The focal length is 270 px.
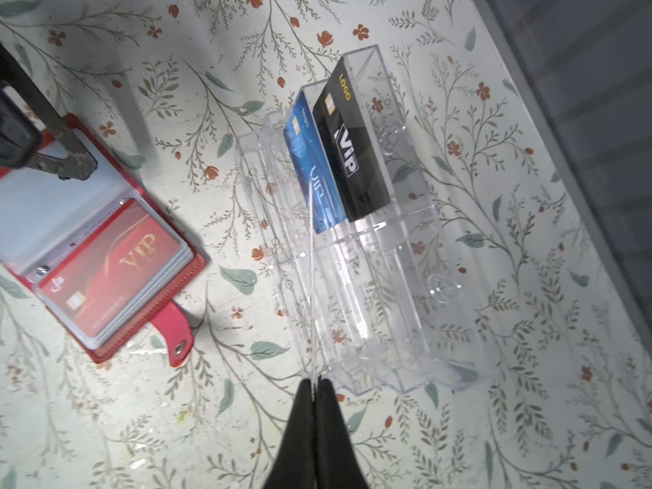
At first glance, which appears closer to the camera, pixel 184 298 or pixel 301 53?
pixel 184 298

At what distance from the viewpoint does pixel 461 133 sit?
292 millimetres

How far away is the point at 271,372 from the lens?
232mm

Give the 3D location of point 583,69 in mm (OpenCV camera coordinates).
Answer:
(270, -171, 291)

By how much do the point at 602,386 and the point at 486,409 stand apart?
142mm

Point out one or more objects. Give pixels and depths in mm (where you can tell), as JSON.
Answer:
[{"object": "blue card", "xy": [311, 169], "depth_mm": 198}, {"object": "red VIP card", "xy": [109, 270], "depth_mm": 201}, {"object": "clear acrylic box", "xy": [384, 274]}]

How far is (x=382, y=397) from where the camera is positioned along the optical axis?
0.817 feet

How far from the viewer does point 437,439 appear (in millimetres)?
256

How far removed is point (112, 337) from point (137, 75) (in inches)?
8.05

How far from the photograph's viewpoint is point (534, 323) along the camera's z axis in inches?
11.39

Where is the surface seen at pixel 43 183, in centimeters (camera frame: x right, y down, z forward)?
(-21.3, -4.3, 19.9)

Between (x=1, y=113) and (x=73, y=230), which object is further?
(x=73, y=230)

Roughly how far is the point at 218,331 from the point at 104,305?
0.082 m

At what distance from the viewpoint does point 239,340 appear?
0.751ft

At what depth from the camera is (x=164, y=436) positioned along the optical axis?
21.1cm

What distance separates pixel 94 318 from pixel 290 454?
20.7cm

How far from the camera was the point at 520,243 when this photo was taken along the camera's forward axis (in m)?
0.295
